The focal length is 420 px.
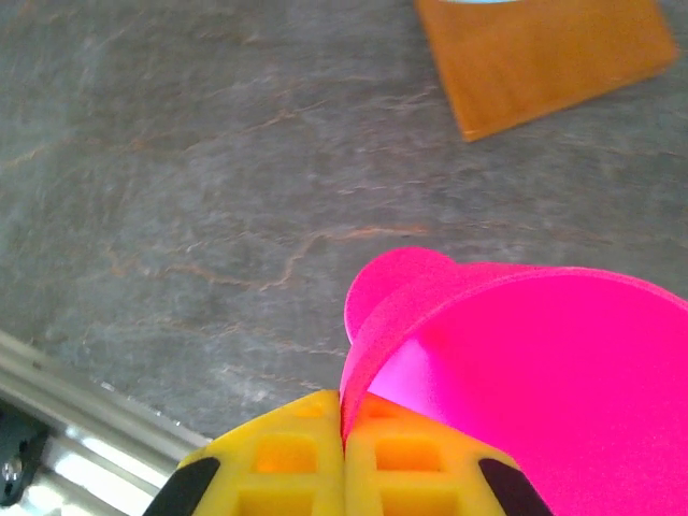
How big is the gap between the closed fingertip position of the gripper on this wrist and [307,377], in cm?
20.2

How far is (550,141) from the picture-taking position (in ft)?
0.861

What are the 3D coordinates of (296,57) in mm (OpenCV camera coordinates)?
(-38, -144, 307)

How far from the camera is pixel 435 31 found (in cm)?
26.3

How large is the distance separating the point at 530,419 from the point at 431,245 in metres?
0.162

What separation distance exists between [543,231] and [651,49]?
115 mm

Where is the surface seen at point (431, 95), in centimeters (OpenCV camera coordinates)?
(5.6, -10.7, 28.2)

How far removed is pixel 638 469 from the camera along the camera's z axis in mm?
105

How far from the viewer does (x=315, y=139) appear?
29.9 centimetres

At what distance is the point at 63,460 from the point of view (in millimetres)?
328

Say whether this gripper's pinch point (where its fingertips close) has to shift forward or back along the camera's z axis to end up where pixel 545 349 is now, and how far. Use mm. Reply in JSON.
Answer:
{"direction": "forward", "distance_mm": 27}

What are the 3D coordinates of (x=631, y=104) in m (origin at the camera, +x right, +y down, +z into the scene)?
(0.172, -0.091, 0.253)

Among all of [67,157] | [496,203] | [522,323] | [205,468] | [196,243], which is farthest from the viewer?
[67,157]

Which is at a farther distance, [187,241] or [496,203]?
[187,241]

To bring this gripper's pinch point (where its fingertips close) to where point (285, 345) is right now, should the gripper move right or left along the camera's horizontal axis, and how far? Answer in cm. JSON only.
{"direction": "left", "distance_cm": 4.4}

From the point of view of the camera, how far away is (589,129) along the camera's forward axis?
25.8 cm

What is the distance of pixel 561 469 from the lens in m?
0.115

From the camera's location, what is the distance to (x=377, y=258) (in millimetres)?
255

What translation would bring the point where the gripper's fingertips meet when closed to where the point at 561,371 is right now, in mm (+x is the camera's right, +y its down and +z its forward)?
(60, -2, 25)

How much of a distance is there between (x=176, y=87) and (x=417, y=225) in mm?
219

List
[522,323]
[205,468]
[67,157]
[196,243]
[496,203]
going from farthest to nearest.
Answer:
1. [67,157]
2. [196,243]
3. [496,203]
4. [522,323]
5. [205,468]

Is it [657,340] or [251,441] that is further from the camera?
[657,340]

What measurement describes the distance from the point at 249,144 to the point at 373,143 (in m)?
0.093

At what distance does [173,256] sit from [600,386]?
29.0cm

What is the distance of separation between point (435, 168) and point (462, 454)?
0.234 metres

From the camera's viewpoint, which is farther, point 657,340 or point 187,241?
point 187,241

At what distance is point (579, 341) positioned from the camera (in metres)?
0.114
